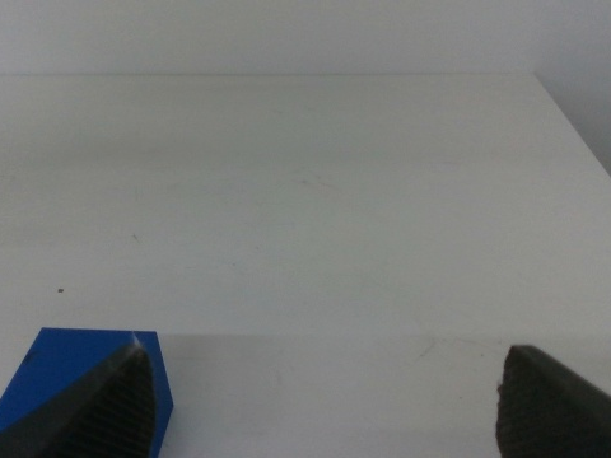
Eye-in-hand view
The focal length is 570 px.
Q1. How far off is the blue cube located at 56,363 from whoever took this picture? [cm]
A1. 24.1 cm.

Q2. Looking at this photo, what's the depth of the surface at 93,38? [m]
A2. 0.604 m.

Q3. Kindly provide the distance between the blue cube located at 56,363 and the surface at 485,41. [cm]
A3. 52.9 cm.

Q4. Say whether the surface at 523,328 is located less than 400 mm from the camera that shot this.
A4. Yes.

